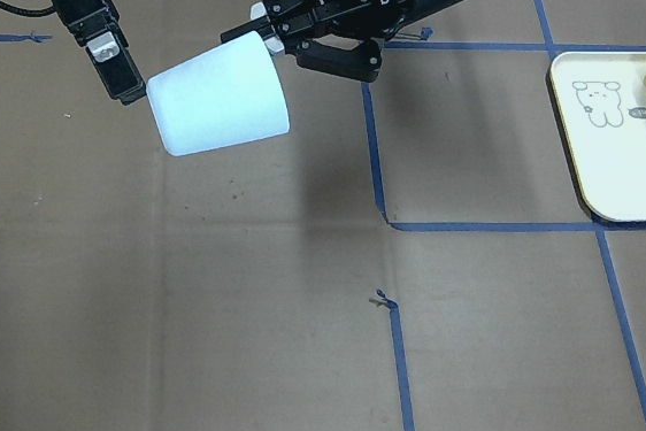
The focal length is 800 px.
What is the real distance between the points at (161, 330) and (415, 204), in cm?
30.8
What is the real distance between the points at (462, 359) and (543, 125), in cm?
30.2
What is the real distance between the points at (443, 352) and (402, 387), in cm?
5.7
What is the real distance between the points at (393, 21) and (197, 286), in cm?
39.0
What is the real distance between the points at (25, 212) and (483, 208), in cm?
49.7
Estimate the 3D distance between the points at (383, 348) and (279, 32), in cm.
39.6
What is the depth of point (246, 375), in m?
0.778
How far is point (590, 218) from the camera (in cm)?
87.4
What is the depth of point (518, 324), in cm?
82.0
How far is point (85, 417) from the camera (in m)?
0.754
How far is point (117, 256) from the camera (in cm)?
83.3
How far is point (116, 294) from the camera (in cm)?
81.2
